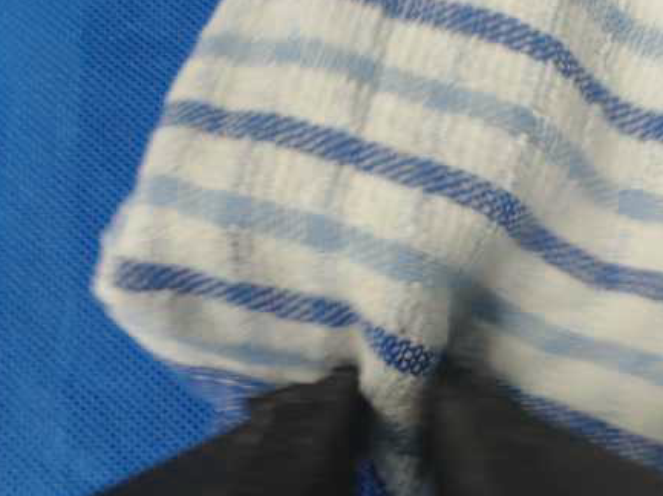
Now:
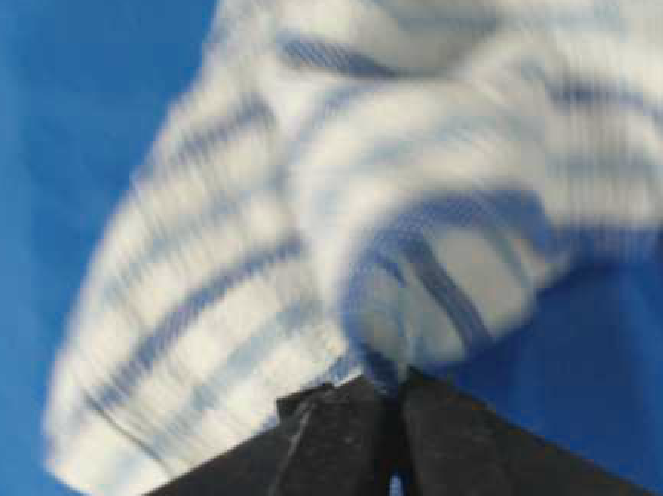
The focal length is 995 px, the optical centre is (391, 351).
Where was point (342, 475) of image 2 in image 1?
on the gripper
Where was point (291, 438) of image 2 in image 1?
on the gripper
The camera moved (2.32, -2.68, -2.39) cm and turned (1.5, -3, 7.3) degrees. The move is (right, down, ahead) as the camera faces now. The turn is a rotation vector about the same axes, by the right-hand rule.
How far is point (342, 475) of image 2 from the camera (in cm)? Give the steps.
Same point in image 1: it moves with the camera, so can't triangulate
Depth: about 10.1 cm
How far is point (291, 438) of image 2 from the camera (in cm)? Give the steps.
Same point in image 1: it moves with the camera, so can't triangulate
Depth: about 11.3 cm
